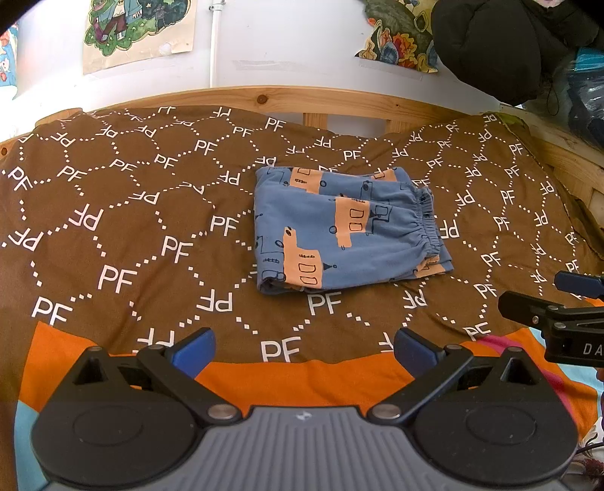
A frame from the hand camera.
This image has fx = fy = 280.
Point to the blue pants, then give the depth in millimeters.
[347, 230], 307 mm

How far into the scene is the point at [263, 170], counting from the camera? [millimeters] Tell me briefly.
368 mm, roughly.

